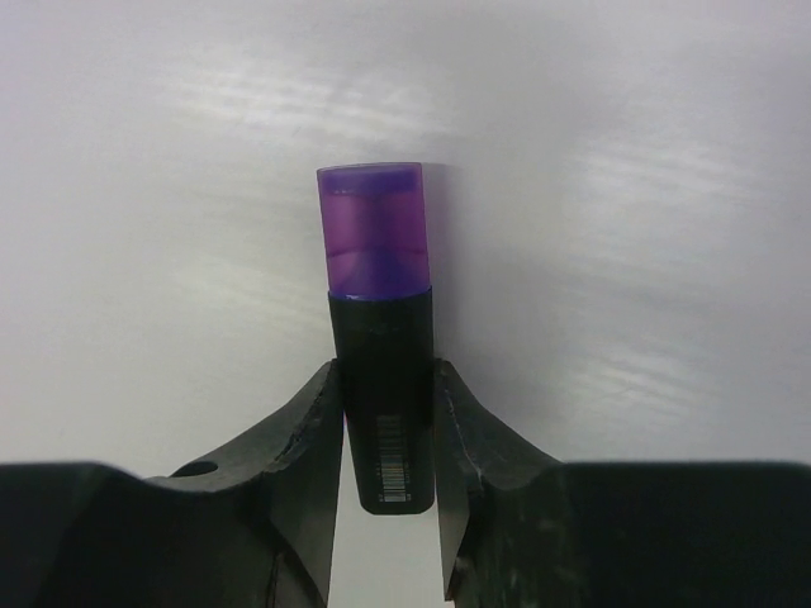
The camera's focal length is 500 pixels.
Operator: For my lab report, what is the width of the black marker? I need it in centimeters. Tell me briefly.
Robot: The real-world width of the black marker is close to 2.6cm.
